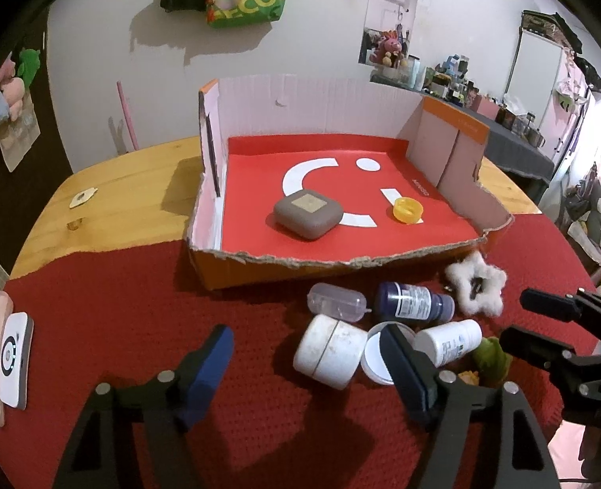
Measured from the camera, the red cloth at (128,306) is 14.6 centimeters away.
The range from the camera to the grey case at (308,213) is 18.6 centimeters.
For the cardboard box at (338,108) versus the dark blue bottle at (413,304), closer to the camera is the dark blue bottle.
Of the two, the white jar at (330,356) and the yellow cap at (408,210), the farther is the yellow cap.
The camera sees the point at (407,428) at a depth of 10.2 centimeters.
From the look of it, the point at (324,109) is 27.5 centimeters from the camera.
In this photo, of the point at (421,442) and the point at (184,183), the more distant one is the point at (184,183).
The camera is separated from the point at (264,149) by 29.4 centimeters.
